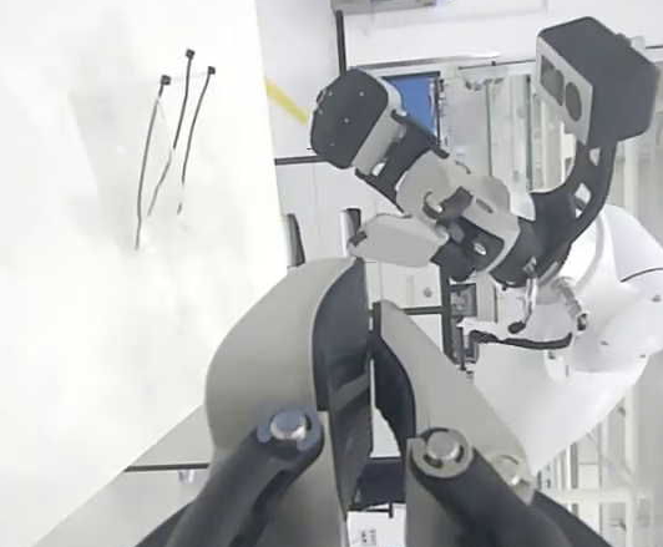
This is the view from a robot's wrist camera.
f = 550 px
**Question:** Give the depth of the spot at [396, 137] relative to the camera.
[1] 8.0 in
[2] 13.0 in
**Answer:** [2] 13.0 in

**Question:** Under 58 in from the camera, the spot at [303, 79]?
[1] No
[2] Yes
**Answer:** [1] No

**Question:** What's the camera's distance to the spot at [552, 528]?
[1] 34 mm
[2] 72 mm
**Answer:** [2] 72 mm

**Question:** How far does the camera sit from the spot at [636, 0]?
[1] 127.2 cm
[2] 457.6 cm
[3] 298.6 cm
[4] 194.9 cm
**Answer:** [3] 298.6 cm

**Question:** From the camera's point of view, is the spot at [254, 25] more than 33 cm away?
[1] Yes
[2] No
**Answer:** [1] Yes

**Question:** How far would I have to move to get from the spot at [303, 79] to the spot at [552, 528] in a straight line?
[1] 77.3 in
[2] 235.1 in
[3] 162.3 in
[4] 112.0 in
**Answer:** [4] 112.0 in

